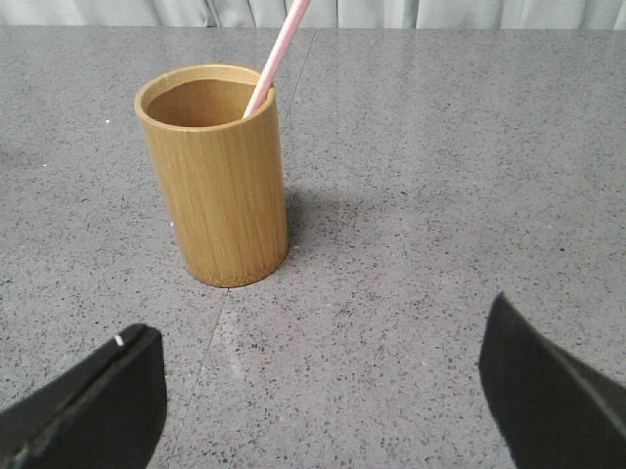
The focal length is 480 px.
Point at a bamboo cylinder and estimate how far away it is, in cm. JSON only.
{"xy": [216, 158], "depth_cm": 27.0}
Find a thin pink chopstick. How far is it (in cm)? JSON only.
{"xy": [264, 80], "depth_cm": 28.8}
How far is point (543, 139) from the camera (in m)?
0.462
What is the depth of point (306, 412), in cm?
27.4
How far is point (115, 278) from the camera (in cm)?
35.4
